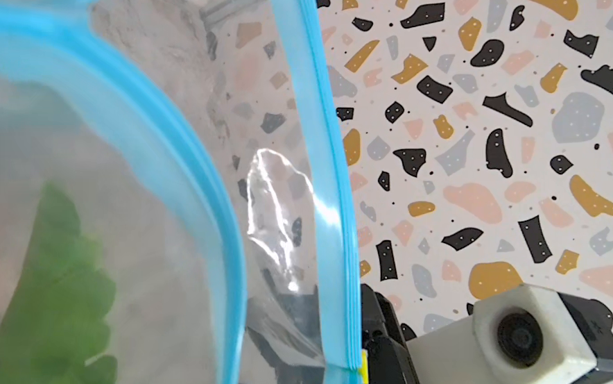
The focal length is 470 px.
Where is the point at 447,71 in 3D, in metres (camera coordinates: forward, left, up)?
(0.687, -0.189, 0.159)

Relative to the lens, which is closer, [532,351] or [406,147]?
[532,351]

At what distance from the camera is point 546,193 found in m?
0.665

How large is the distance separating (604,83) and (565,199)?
0.459 feet

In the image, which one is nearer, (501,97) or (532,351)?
(532,351)

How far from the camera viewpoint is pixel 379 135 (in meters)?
0.716

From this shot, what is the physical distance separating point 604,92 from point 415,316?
1.168ft

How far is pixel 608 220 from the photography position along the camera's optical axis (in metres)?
0.650

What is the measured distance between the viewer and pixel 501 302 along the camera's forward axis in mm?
219

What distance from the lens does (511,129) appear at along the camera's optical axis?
2.204ft

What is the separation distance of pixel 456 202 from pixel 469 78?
6.28 inches

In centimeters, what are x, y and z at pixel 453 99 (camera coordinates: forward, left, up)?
(68.8, -19.6, 12.2)

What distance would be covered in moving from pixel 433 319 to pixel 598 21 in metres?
0.411

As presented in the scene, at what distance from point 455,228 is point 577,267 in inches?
5.52

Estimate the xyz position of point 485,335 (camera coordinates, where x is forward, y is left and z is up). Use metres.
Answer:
(0.223, -0.073, -0.056)

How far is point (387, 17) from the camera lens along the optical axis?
70.3 cm

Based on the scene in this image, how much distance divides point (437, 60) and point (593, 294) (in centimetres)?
33.2

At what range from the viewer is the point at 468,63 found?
2.228 ft

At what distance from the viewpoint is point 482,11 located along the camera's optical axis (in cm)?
66.9

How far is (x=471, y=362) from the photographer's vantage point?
22.9 centimetres
